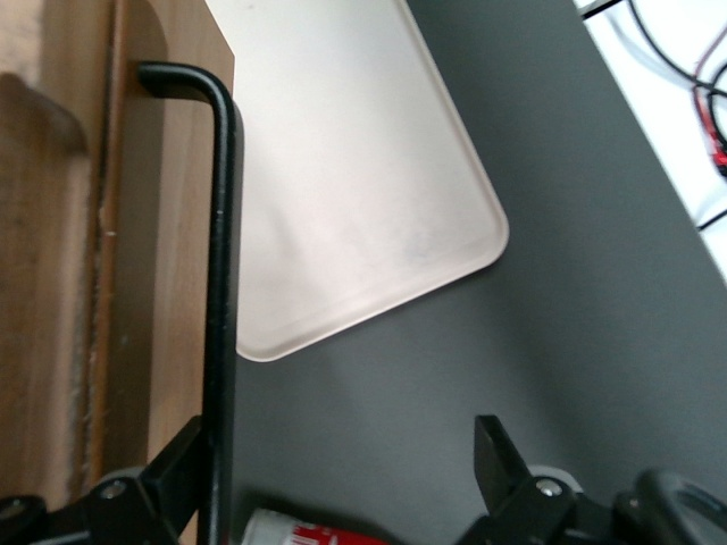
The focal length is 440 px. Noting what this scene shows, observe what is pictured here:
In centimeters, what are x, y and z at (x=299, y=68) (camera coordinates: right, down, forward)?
(-6.5, -19.2, 40.8)

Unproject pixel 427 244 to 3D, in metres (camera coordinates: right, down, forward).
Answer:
(0.054, -0.026, 0.402)

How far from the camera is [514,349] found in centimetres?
40.1

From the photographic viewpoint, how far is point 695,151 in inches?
16.27

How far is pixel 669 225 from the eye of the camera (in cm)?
40.3

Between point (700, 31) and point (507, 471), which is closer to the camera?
point (507, 471)

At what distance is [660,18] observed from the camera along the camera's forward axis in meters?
0.419

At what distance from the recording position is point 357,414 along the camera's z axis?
40.0 cm

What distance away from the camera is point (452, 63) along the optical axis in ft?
1.343

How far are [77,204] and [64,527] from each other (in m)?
0.084

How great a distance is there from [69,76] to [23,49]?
1.1 cm

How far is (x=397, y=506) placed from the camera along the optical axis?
39.7 centimetres

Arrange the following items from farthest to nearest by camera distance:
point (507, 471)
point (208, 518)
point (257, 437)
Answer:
point (257, 437)
point (208, 518)
point (507, 471)

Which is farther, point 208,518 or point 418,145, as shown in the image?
point 418,145

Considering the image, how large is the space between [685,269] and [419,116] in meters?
0.285

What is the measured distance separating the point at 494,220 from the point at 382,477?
0.257m

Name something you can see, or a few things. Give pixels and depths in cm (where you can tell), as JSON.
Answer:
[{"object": "handle", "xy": [218, 308], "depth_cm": 13.4}, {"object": "red tube", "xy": [290, 529]}]

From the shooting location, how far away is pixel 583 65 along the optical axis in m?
0.409
